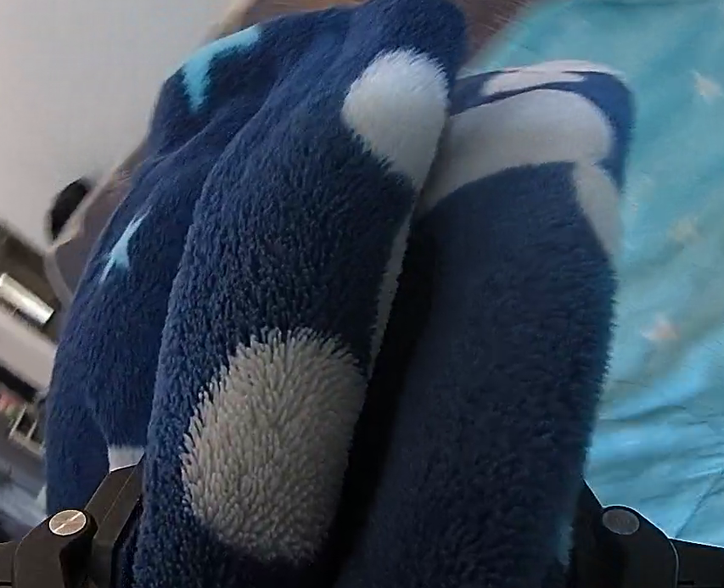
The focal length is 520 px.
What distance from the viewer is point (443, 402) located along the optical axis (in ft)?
0.22

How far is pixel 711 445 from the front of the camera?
0.600 ft

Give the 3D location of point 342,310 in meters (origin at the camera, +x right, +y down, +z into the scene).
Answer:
(-0.003, 0.002, 0.070)

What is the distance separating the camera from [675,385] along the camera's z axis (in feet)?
0.70

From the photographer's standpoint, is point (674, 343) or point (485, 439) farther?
point (674, 343)

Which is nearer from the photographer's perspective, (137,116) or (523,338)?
(523,338)

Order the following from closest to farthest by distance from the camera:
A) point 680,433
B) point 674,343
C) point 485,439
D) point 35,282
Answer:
point 485,439 < point 680,433 < point 674,343 < point 35,282

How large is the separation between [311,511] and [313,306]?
27mm

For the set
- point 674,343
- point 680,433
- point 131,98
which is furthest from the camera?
point 131,98

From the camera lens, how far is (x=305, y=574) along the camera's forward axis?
0.209 feet

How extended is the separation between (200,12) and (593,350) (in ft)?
3.73

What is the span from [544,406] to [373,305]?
27 millimetres

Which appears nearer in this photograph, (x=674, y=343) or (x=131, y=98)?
(x=674, y=343)

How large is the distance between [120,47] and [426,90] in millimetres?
1262

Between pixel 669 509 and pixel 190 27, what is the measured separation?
3.806 ft

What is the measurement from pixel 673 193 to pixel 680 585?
1.143ft

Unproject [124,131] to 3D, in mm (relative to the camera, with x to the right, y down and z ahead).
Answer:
(-621, -423, 1223)

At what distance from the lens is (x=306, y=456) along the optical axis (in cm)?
6.6

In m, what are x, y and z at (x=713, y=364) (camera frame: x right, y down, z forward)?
(0.166, 0.034, 0.205)

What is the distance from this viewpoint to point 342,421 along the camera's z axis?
68 millimetres

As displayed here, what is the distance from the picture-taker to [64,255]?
1375 mm

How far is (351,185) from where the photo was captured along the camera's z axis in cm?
7.4

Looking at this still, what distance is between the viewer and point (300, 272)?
7.0 centimetres
